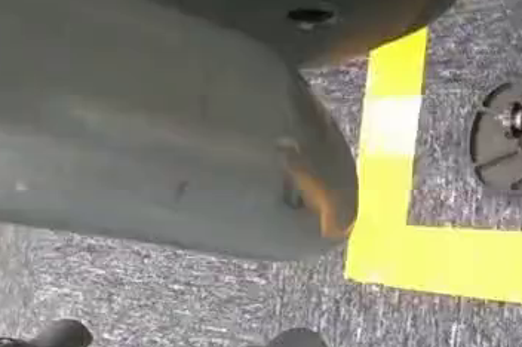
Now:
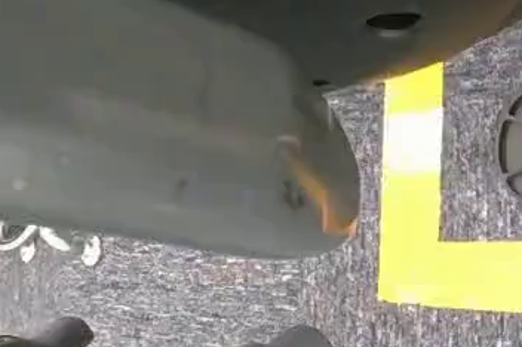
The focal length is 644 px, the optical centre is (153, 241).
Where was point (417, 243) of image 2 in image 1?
[386, 226]
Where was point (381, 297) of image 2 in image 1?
[348, 275]
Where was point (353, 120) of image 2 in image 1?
[334, 101]
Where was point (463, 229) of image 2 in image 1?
[430, 214]
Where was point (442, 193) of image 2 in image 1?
[414, 178]
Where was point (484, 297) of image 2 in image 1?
[444, 281]
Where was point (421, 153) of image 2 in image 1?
[397, 138]
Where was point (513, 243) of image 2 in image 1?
[476, 231]
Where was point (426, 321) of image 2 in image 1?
[388, 300]
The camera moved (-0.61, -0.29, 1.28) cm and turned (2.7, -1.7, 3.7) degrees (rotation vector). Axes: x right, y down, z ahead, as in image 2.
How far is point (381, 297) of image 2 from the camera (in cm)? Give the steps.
Same point in image 1: (348, 275)
Lens distortion: small
With the camera's turn undone = (348, 275) rotated by (-2.7, 1.7, -3.7) degrees = (373, 293)
Parallax in x = 373 − 381 = -8 px, too small to triangulate
Depth by eye ≈ 66.2 cm
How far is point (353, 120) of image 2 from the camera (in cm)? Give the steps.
Same point in image 1: (334, 101)
Lens distortion: small
With the camera's turn undone = (334, 101) rotated by (-2.7, 1.7, -3.7) degrees = (344, 119)
Parallax in x = 344 − 353 = -9 px, too small to triangulate
Depth by eye ≈ 70.2 cm
